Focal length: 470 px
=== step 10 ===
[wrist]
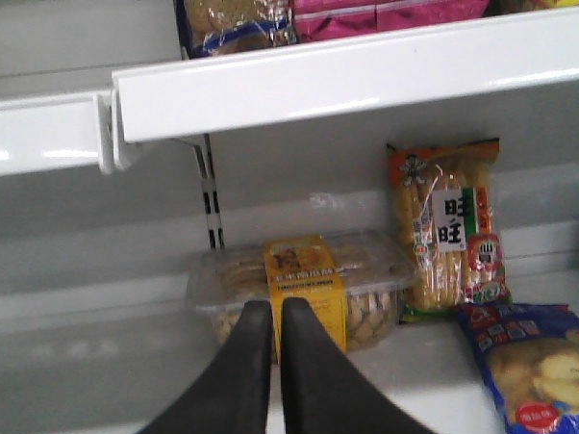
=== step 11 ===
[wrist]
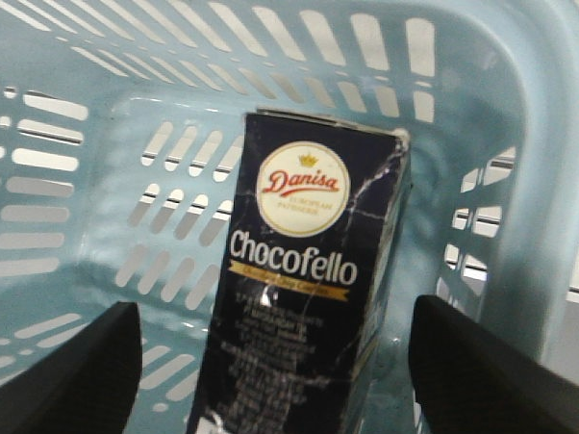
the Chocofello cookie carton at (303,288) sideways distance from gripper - 0.7 cm to the right
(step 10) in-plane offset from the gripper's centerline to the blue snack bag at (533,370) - 22.3 cm to the right; 19.6 cm down
